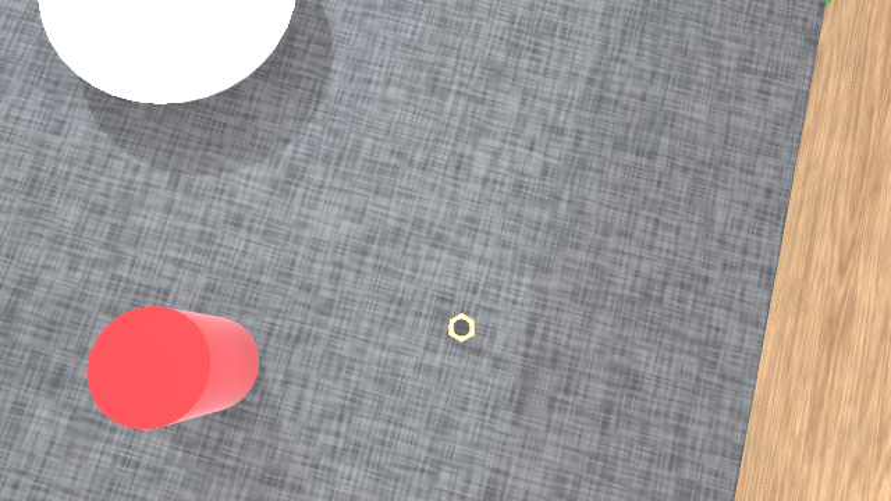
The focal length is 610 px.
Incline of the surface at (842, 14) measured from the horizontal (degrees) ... 90
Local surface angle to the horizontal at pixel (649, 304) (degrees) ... 0
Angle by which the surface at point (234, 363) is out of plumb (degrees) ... 0
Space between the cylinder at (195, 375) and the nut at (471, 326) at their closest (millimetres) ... 99
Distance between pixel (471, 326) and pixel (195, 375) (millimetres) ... 134
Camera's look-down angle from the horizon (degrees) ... 80
